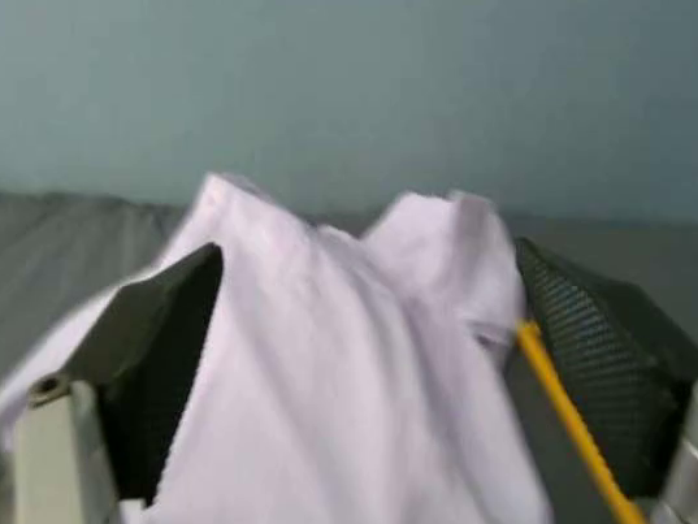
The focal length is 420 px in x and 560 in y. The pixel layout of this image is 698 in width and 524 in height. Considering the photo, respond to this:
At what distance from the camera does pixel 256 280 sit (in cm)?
41.5

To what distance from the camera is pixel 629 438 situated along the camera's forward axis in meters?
0.090

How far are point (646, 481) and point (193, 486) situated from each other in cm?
30.5

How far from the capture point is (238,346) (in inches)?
14.63

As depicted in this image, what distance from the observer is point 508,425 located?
317 mm

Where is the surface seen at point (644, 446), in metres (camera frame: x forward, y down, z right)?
(0.086, 0.028, 0.059)

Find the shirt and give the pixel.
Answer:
[338, 384]

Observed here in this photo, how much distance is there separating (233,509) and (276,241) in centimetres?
20.0

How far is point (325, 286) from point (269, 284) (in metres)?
0.058

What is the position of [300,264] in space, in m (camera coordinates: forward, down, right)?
(0.413, 0.002, -0.048)

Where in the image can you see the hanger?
(580, 438)

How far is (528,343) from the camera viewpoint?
361mm

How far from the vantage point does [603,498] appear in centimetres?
28.4

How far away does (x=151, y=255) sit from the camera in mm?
627

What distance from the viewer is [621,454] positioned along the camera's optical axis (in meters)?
0.092
